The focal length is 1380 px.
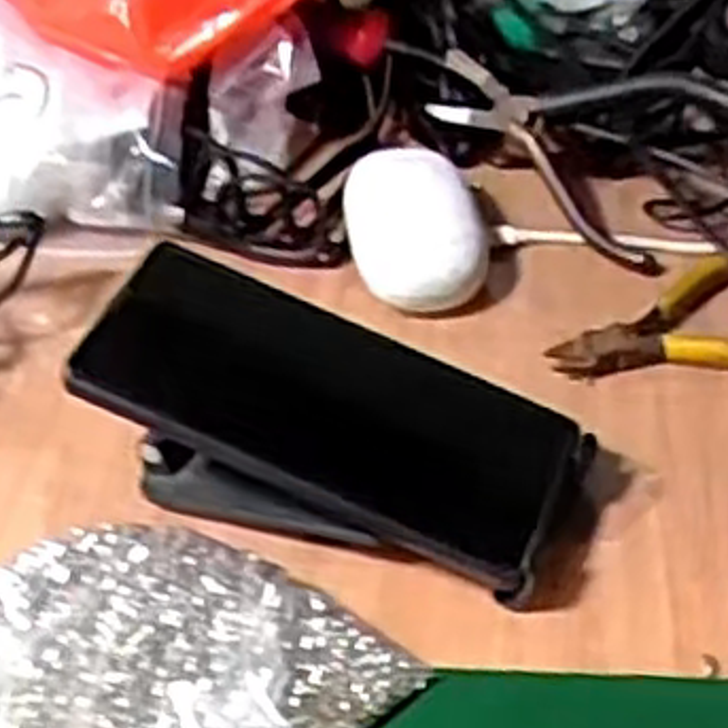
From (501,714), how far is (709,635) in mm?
73

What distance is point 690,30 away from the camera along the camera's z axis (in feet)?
2.224

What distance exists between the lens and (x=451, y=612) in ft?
1.487

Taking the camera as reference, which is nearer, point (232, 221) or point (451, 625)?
point (451, 625)

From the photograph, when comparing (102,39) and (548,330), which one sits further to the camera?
(102,39)

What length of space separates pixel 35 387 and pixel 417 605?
204mm

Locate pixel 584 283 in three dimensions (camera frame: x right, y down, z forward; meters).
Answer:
(0.093, -0.034, 0.583)

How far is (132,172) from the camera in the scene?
63.2cm

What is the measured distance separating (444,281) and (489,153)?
0.373ft

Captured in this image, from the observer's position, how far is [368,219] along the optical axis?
595 mm

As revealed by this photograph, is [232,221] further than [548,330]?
Yes

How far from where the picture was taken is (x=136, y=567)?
43.4 centimetres

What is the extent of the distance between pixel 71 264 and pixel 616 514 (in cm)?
29.3

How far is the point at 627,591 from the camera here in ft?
1.487

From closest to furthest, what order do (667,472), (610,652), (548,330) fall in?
(610,652) < (667,472) < (548,330)

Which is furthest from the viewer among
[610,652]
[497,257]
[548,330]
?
[497,257]

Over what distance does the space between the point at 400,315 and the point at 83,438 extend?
14.0 cm

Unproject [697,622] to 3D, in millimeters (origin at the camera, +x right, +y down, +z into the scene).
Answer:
(107, 83, 439)

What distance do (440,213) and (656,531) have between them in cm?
18.5

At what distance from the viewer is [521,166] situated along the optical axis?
66.4 cm

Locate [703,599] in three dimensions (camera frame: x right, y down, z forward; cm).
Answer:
(11.2, 7.7, 44.8)

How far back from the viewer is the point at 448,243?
0.574 metres

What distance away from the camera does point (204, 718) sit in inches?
15.60
